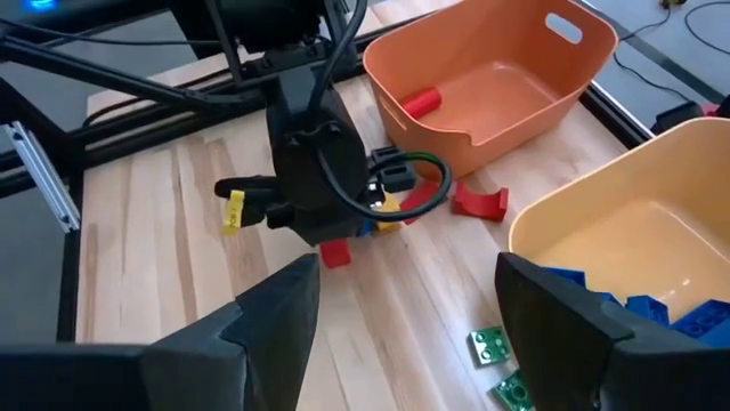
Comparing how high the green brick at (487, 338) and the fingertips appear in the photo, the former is lower.
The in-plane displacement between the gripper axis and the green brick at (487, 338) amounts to 106 millimetres right and 195 millimetres down.
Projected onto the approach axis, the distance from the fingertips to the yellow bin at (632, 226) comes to 297 millimetres.
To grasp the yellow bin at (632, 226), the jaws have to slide right.
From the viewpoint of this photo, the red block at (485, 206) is 453 millimetres away.
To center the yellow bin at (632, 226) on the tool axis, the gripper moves 293 millimetres right and 114 millimetres down.
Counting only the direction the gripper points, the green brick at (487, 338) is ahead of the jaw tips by 204 millimetres.
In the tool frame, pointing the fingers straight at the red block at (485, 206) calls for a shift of 129 millimetres right and 101 millimetres down.
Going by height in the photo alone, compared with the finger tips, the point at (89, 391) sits lower.
